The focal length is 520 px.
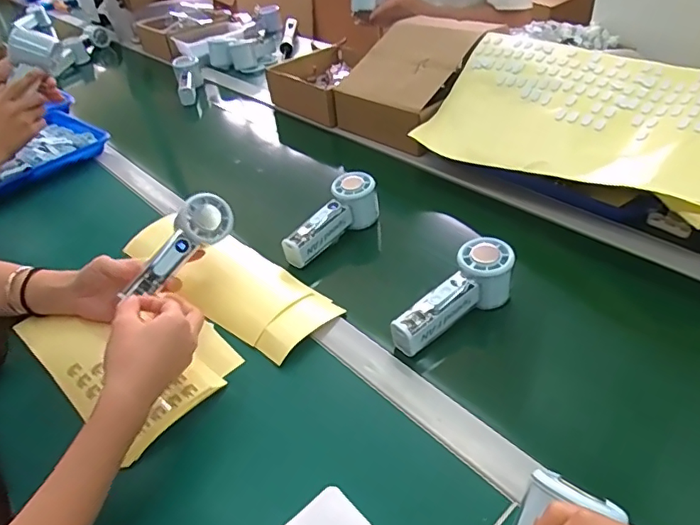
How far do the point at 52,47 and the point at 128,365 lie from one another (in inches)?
24.37

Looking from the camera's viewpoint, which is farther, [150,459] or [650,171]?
[650,171]

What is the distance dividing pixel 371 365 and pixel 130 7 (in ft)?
4.579

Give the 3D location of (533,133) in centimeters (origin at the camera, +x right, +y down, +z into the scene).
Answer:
(23.8, -16.7, 67.2)

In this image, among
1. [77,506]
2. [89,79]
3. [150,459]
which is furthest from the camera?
[89,79]

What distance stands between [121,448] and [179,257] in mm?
219

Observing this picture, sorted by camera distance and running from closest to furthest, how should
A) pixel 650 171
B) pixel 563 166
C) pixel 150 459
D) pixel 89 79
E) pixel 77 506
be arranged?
pixel 77 506, pixel 150 459, pixel 650 171, pixel 563 166, pixel 89 79

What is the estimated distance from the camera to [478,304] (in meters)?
0.565

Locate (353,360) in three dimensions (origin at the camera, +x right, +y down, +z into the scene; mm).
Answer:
(3, 101, 532)

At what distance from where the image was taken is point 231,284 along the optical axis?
0.643 meters

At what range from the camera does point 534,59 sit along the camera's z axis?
0.735 m

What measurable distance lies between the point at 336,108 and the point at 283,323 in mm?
492

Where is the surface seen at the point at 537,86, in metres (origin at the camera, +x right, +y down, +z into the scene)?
(0.256, -0.242, 0.710)

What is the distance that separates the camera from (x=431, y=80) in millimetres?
805

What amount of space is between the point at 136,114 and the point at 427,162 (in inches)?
47.49

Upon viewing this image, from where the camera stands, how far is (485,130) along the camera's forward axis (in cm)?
71.0

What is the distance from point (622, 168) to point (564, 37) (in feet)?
1.219

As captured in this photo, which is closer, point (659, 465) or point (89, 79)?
point (659, 465)

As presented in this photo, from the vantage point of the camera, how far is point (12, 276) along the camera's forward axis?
0.595 metres

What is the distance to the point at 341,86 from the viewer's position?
88.6 centimetres

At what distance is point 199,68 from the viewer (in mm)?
1175

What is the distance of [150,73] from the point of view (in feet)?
5.052

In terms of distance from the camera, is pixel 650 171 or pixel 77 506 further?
pixel 650 171
